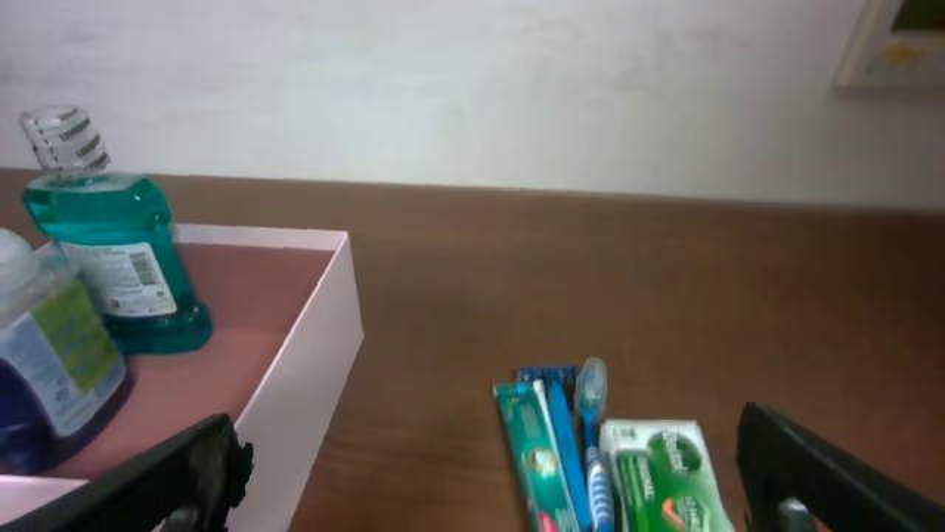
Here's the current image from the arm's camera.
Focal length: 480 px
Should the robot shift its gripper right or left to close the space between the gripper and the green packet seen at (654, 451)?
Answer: Right
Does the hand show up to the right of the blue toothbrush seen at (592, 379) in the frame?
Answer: No
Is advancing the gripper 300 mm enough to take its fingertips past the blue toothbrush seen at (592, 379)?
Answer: Yes
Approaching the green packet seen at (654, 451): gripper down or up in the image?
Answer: Down
